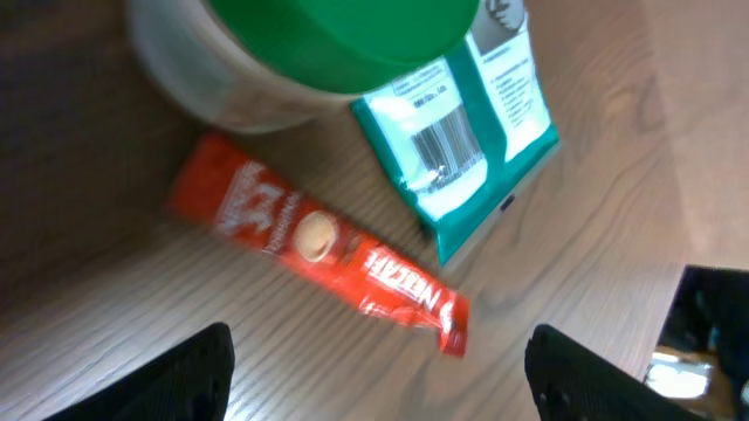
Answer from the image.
Query: Claim one: the red packet near x=232, y=194 sits left of the package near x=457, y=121. Claim two: the red packet near x=232, y=194 sits right of the package. Which claim is true, the first claim or the second claim?
Result: the first claim
Query: Scanning the picture right to left like Arabic text, which would you reach first, the red packet near x=232, y=194 or the package?
Result: the package
Query: For which would a laser rangefinder at the camera measure a shorter light flight time: the package or the red packet near x=232, y=194?
Result: the red packet
Query: If they were matching objects, which would take up fewer pixels in this wrist-camera shot, the red packet near x=232, y=194 or the package?
Result: the package
